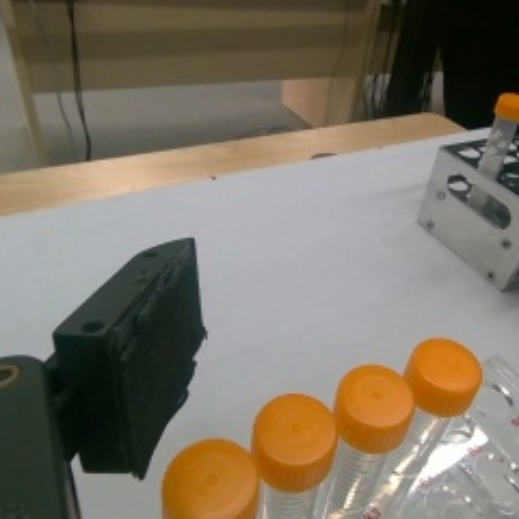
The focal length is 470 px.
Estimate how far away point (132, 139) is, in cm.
191.0
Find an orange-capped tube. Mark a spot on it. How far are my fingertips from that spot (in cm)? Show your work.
Where the fingertips would meet: pixel (365, 267), depth ≈ 11.2 cm
Orange-capped tube: pixel (210, 481), depth ≈ 9.9 cm
Forward = object depth − fingertip depth = 9.9 − 11.2 = -1.3 cm
Right of the fingertips ≈ -3.4 cm
Down from the fingertips ≈ 4.5 cm
Total distance = √(forward² + right² + down²) = √((-1.3)² + (-3.4)² + 4.5²) = 5.8 cm
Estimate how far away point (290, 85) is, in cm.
233.8
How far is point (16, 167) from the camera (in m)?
1.62
